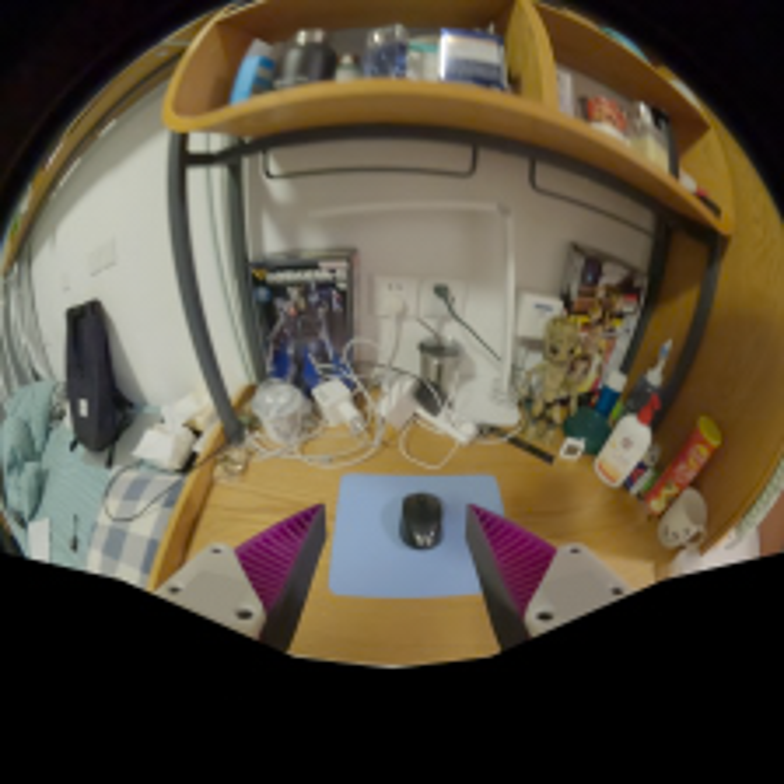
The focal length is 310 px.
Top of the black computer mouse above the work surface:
51 mm
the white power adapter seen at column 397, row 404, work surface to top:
101 mm
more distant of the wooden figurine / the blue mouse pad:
The wooden figurine
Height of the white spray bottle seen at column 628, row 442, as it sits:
151 mm
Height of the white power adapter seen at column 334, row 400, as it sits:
63 mm
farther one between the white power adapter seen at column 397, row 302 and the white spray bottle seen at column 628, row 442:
The white power adapter
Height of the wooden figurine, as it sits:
215 mm
